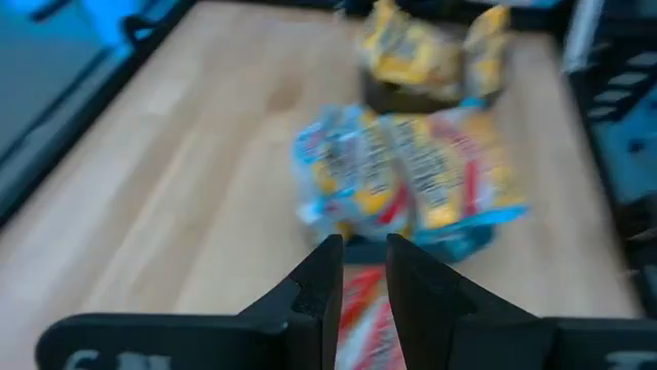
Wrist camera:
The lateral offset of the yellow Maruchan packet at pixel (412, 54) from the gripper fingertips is 10.1 cm right.
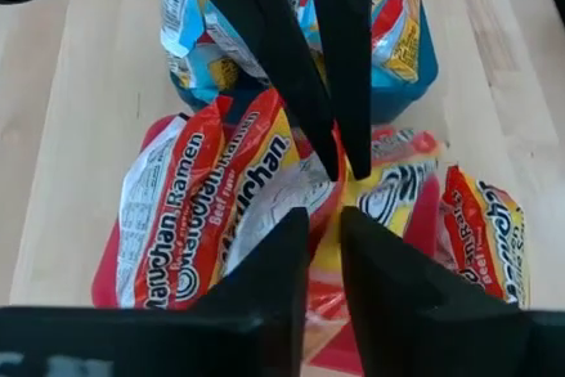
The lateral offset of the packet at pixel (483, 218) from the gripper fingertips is 9.9 cm right.
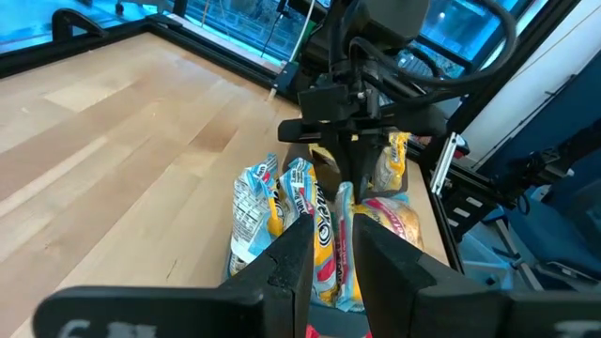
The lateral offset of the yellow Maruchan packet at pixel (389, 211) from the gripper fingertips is 7.3 cm right.
